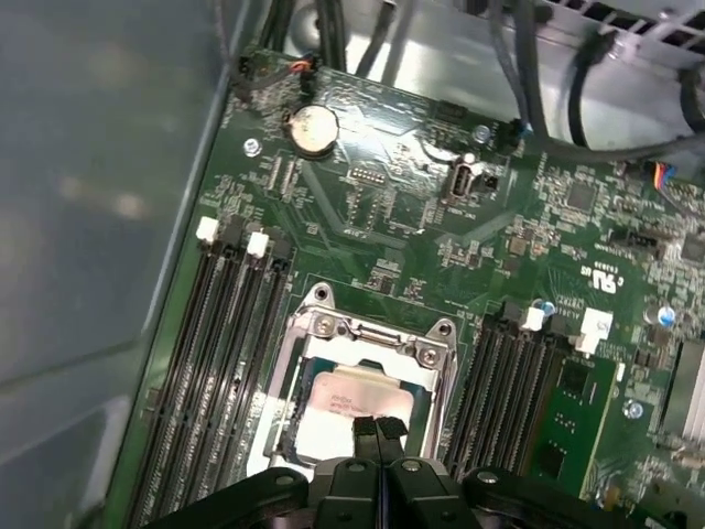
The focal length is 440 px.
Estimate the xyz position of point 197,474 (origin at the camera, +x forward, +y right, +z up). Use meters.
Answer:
(0.183, -0.064, -0.086)

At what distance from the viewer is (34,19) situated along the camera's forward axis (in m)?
0.079

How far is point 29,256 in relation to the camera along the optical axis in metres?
0.098

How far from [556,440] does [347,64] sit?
189 mm

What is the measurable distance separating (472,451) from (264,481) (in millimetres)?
115

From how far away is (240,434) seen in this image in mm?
185

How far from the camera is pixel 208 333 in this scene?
18.3 centimetres

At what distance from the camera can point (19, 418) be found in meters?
0.113

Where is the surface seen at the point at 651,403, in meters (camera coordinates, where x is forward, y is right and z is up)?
(0.195, 0.136, -0.061)

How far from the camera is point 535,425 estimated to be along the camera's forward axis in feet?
0.612

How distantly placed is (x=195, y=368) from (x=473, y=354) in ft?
0.390

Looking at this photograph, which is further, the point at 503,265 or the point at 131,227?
the point at 503,265

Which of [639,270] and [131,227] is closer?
[131,227]

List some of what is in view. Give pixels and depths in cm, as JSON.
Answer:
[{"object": "cpu cover", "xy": [370, 338], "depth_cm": 18.4}]

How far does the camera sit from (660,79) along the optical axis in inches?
8.40

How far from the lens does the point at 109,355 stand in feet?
0.505

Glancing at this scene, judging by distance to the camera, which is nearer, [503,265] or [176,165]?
[176,165]

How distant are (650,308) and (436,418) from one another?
4.29 inches
